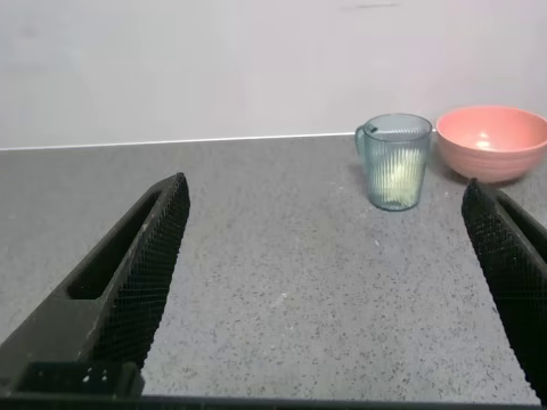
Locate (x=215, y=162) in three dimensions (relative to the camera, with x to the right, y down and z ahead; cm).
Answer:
(-10.5, -7.9, 69.0)

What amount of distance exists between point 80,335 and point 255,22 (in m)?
0.653

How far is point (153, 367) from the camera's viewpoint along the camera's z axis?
359mm

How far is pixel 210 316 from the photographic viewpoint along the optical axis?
1.309 feet

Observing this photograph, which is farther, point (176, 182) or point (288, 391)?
point (288, 391)

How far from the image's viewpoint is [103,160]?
77.4 cm

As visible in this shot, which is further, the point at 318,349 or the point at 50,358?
the point at 318,349

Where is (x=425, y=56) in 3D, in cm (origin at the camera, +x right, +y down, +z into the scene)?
(25.8, -25.1, 60.5)

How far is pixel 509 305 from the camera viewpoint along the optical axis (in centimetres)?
9.2

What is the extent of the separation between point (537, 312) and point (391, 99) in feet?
2.080

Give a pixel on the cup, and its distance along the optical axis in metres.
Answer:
(396, 162), 0.456 metres

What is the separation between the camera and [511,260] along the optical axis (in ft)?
0.302

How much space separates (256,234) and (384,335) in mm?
219

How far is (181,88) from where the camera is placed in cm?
72.3

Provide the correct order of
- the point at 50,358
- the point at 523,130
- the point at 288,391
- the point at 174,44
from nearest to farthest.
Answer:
the point at 50,358, the point at 288,391, the point at 523,130, the point at 174,44

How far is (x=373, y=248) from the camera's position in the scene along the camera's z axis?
441mm

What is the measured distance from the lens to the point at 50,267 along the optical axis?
51.5 centimetres

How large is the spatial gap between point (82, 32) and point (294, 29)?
0.399 metres
